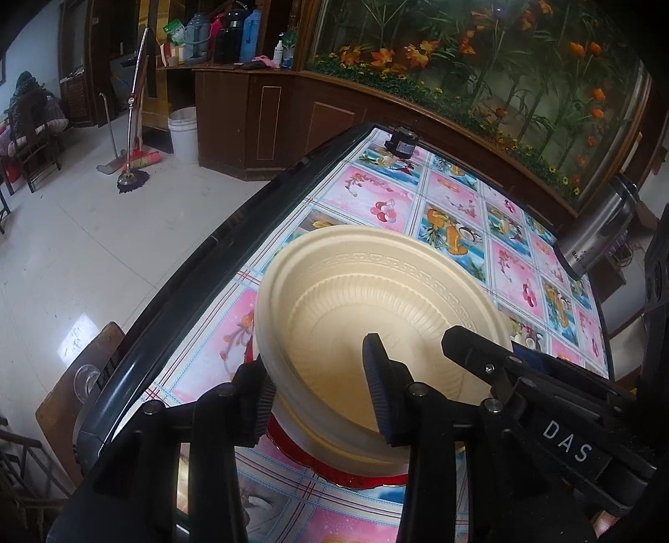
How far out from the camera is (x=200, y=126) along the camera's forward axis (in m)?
1.329

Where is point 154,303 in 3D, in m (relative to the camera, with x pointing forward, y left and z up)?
(0.220, 0.169, -0.029)

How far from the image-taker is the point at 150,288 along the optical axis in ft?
3.230

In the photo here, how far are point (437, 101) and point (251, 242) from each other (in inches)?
49.68

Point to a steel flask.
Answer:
(598, 225)

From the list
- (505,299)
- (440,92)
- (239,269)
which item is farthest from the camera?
(440,92)

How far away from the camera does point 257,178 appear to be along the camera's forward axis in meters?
1.564

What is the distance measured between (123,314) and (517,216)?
144.9 cm

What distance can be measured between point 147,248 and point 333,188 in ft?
3.809

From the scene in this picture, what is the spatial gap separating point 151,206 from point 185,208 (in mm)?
241

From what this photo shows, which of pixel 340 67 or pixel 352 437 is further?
pixel 340 67

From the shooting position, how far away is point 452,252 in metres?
0.347

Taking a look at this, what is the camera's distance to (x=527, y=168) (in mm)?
951

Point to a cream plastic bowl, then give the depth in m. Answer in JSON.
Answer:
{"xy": [376, 309], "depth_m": 0.179}

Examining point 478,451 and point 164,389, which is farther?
point 164,389

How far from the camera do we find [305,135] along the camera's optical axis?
52.77 inches

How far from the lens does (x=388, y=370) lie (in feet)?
0.298

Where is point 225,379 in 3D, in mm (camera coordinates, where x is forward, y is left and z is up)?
(191, 80, -88)

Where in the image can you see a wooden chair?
(70, 393)

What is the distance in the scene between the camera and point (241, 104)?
114.3 centimetres
